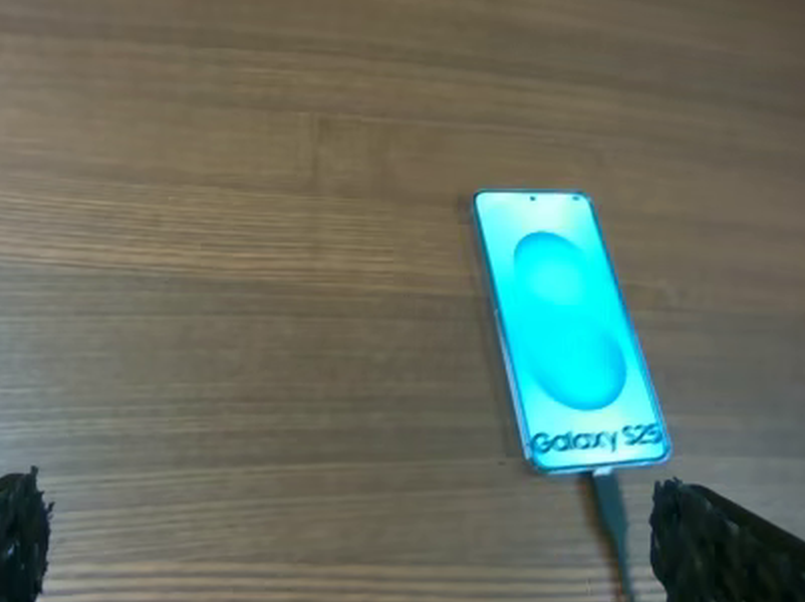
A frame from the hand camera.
the phone len (centimeters) = 14.5
the phone z distance from camera (centimeters) = 29.5
